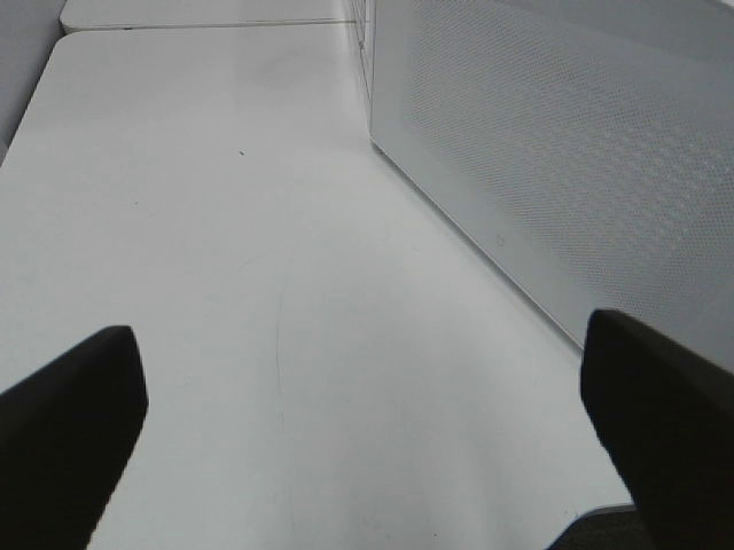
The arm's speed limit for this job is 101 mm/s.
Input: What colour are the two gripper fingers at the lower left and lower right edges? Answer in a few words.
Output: Black
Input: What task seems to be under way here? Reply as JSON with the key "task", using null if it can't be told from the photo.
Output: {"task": null}
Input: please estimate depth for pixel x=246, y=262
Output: 45.6 centimetres.
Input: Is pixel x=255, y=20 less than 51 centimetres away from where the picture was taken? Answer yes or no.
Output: No.
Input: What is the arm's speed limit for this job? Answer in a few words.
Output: 101 mm/s
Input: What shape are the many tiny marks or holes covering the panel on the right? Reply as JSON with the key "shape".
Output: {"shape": "small dots"}
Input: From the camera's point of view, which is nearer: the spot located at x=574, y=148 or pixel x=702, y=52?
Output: Pixel x=702, y=52.
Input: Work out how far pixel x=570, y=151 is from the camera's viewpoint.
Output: 32.7 centimetres.
